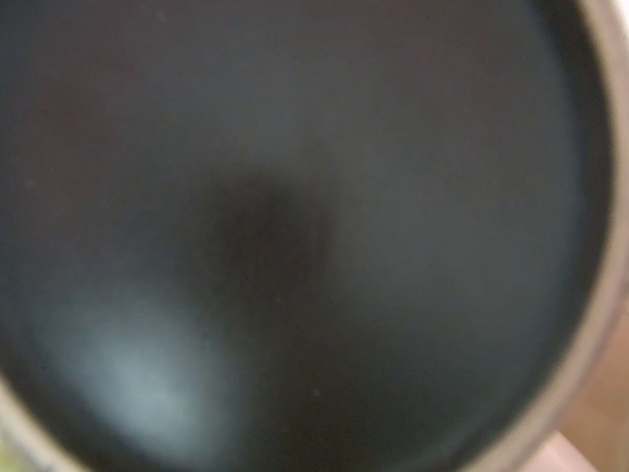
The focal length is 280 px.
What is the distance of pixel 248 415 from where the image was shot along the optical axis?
0.169 ft

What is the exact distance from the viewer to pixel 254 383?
0.053 m

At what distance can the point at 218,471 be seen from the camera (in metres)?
0.050

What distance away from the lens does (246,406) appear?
5.2 cm
